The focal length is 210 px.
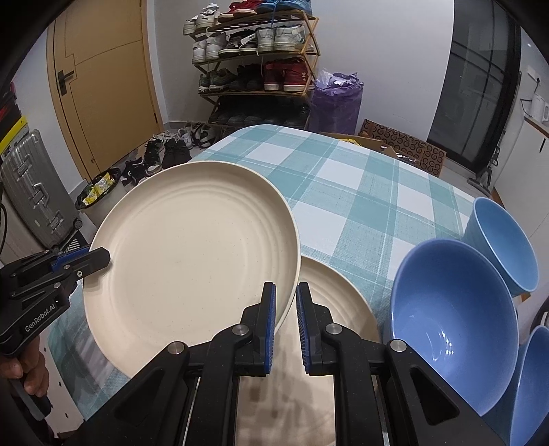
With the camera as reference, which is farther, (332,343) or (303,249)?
(303,249)

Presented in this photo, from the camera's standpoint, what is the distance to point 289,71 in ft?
2.383

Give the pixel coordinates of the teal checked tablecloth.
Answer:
[360,192]

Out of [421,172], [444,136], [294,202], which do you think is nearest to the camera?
[294,202]

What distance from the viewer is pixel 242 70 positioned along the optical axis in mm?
871

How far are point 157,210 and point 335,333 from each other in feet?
0.638

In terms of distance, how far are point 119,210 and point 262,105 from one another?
1.133 m

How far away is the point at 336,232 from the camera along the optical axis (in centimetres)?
27.7

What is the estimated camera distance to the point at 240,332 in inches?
2.90

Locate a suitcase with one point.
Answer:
[31, 192]

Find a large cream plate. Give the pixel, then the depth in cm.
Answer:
(196,250), 16.7 cm

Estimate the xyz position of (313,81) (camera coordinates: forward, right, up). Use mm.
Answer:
(840, 146, 782)

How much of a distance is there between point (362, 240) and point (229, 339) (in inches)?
9.38

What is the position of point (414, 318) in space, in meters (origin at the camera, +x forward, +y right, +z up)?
(0.184, 0.140, -0.087)

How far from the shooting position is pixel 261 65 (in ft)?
2.532

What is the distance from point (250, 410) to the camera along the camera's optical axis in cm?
13.7

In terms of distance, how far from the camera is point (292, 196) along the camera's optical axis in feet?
1.054

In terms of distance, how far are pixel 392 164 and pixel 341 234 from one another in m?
0.263

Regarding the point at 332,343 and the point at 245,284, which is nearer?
the point at 332,343

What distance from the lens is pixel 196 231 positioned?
176mm
